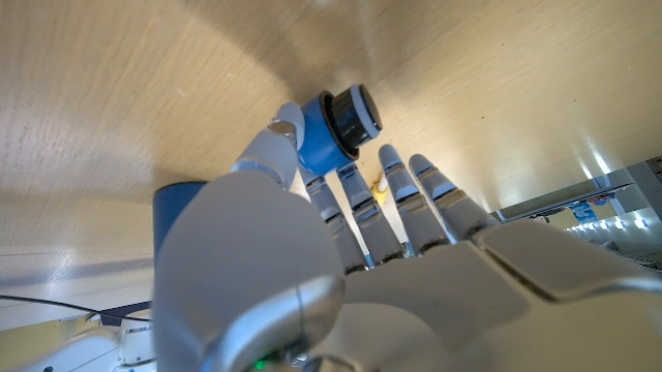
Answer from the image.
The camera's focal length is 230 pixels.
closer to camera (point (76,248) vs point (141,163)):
Point (141,163).
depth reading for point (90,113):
13.2 centimeters.
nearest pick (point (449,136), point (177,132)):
Point (177,132).
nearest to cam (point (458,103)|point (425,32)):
Point (425,32).
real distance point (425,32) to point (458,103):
10.2 centimeters.
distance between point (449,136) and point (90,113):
31.9 centimeters.
